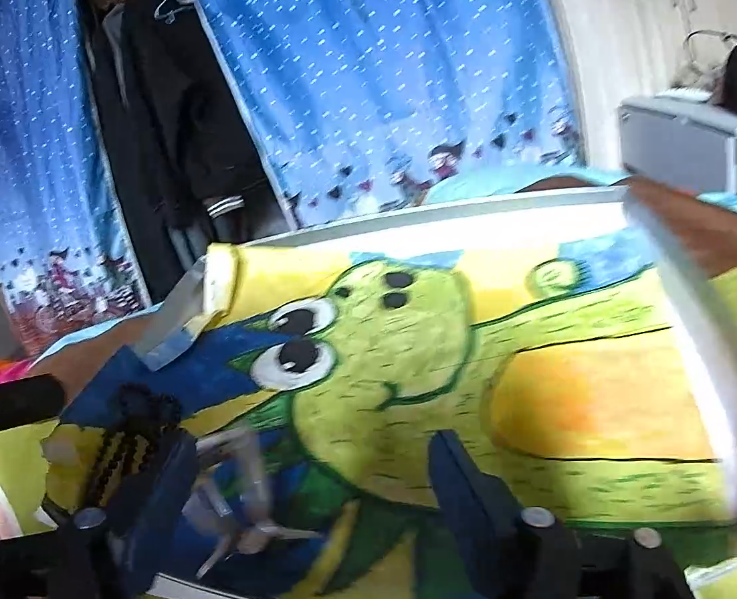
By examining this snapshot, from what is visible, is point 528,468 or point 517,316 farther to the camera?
point 517,316

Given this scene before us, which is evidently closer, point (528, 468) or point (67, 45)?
point (528, 468)

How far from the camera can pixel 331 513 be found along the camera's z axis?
0.159 m

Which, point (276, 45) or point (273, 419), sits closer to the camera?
point (273, 419)

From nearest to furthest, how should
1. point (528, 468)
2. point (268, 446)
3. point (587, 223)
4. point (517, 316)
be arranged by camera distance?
point (528, 468)
point (268, 446)
point (517, 316)
point (587, 223)

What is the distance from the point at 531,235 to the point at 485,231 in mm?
33

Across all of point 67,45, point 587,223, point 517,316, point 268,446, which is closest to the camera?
point 268,446

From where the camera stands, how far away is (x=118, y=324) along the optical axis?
36.5cm

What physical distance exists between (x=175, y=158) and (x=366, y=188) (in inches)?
16.93

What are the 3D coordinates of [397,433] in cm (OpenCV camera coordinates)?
(1.5, 6.2, 18.7)

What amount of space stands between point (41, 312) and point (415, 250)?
1.269m

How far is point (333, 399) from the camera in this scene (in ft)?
0.697

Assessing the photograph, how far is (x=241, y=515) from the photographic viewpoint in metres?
0.163

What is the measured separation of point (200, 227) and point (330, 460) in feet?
2.964

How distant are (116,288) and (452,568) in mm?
1044

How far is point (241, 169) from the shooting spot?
2.955ft

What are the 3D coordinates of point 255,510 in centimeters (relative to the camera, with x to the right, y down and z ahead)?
(-5.0, 9.6, 16.5)

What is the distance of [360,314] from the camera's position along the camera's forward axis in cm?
26.4

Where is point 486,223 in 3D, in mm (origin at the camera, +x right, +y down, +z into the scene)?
(83, -54, 278)

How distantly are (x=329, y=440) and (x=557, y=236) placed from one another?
20.1 centimetres

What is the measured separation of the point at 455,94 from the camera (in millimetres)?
681

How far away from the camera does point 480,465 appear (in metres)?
0.162

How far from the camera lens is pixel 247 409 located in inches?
8.68
